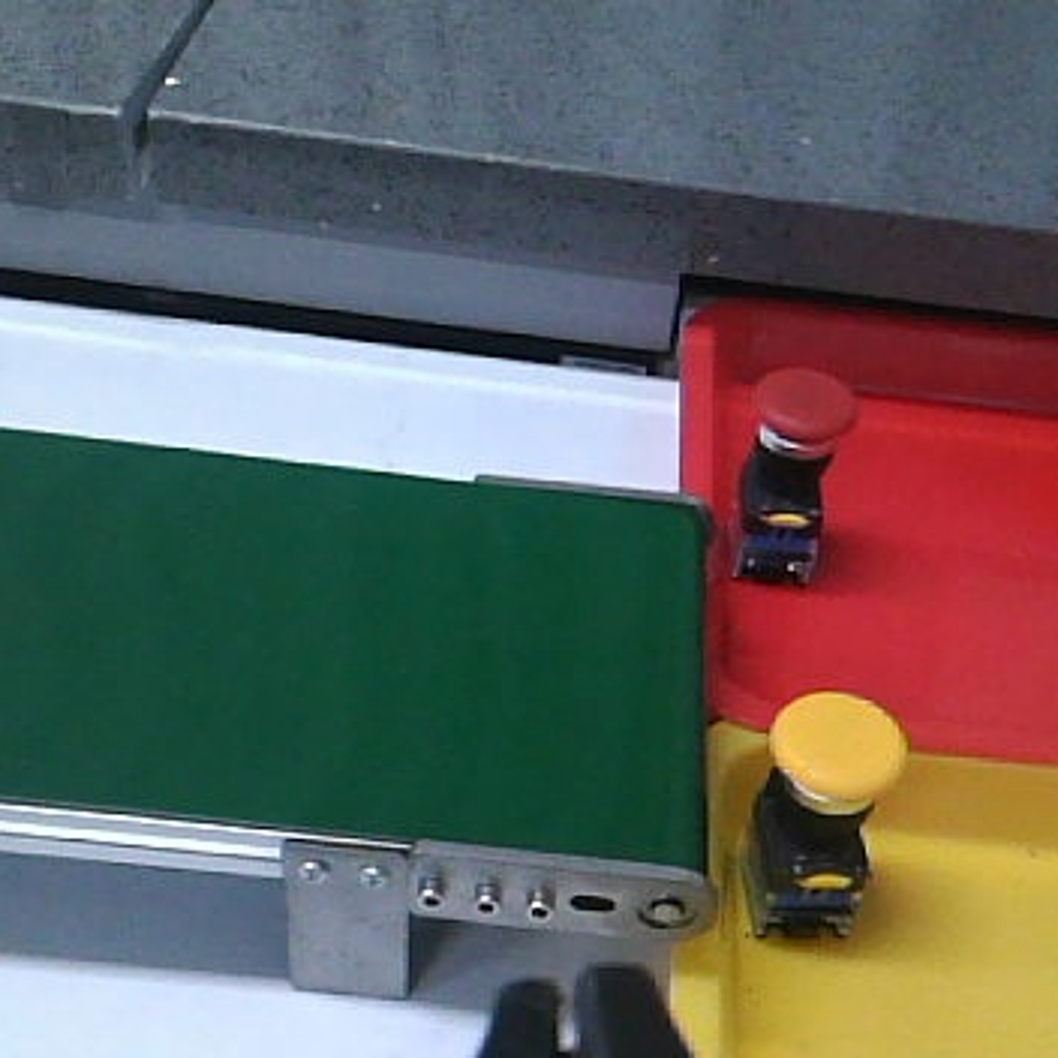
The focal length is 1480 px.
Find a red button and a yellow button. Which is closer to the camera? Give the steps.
Red button: at (804, 404), depth ≈ 51.8 cm
Yellow button: at (837, 749), depth ≈ 40.7 cm
Depths: 40.7 < 51.8
Closer: yellow button
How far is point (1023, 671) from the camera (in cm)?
54.1
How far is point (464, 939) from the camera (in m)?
0.447
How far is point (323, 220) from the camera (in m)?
0.605
